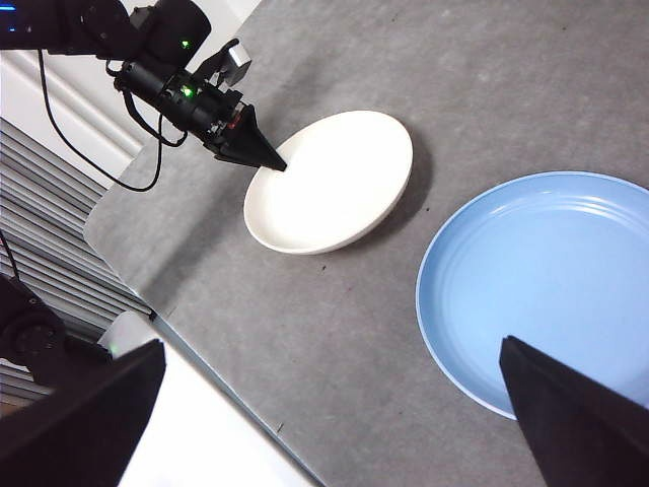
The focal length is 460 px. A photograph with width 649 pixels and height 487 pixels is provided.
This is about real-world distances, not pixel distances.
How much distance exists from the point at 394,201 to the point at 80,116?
1200 millimetres

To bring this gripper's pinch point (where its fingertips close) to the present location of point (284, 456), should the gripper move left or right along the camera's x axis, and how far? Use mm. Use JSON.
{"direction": "left", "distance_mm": 43}

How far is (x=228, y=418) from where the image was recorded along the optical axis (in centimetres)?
44.5

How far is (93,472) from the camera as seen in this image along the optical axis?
93 millimetres

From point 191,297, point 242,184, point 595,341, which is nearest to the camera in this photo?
point 595,341

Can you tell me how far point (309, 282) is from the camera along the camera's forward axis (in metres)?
0.47

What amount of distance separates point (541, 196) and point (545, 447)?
31.8cm

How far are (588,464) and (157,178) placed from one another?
714 millimetres

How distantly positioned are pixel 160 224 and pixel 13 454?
0.62 metres

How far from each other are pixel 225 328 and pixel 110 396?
0.41 metres

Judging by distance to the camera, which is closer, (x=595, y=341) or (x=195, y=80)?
(x=595, y=341)

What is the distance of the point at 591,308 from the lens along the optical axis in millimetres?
334

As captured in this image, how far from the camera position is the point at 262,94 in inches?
27.13

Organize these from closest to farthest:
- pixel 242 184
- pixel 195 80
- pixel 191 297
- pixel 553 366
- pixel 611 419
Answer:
pixel 611 419, pixel 553 366, pixel 195 80, pixel 191 297, pixel 242 184

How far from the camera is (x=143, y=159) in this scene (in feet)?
2.52

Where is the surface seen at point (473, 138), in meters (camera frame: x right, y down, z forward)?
(0.141, -0.104, 0.460)

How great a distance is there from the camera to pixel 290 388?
1.398 feet

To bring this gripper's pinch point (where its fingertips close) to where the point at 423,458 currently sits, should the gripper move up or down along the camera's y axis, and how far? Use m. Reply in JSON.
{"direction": "down", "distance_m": 0.132}

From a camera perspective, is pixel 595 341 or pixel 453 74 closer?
pixel 595 341

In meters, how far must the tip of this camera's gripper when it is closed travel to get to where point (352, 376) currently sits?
0.29

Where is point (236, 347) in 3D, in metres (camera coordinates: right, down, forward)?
(-0.100, 0.111, 0.480)

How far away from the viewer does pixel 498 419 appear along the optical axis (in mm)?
332

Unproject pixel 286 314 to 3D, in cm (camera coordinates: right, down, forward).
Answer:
(-4.7, 7.4, 46.9)

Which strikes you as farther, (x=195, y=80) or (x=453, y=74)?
(x=453, y=74)

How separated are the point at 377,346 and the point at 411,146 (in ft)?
0.64

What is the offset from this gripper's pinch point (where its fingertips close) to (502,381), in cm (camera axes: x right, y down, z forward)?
(12.3, 7.3, 21.3)

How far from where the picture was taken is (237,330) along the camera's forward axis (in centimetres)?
49.1
